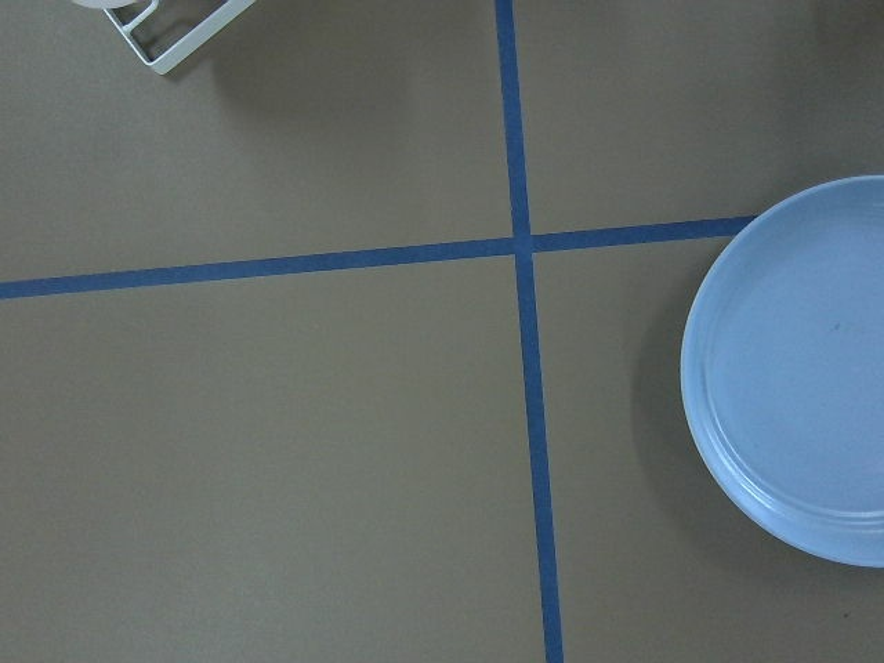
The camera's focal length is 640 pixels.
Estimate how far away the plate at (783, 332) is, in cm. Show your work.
Physical span ≈ 17.5 cm
Edge pixels: (782, 202), (782, 539)
Span in the image = 539 − 202 = 337 px
Depth = focal length × physical span ÷ span in the image = 640 × 17.5 ÷ 337 = 33.2 cm
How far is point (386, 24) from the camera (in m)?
0.370
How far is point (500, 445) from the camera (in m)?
0.357
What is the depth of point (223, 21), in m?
0.372
